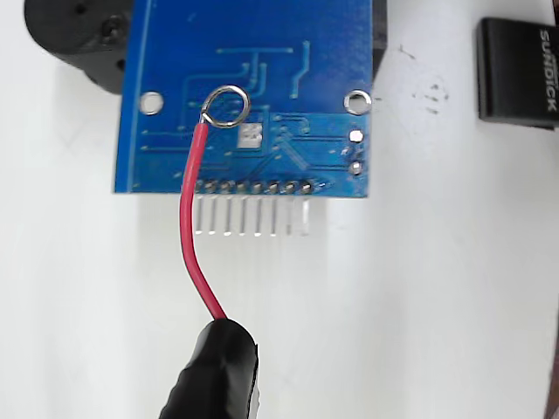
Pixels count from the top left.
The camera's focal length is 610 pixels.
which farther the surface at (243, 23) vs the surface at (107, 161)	surface at (107, 161)
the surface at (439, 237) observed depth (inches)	11
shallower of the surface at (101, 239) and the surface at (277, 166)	surface at (277, 166)
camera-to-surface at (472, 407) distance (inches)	11
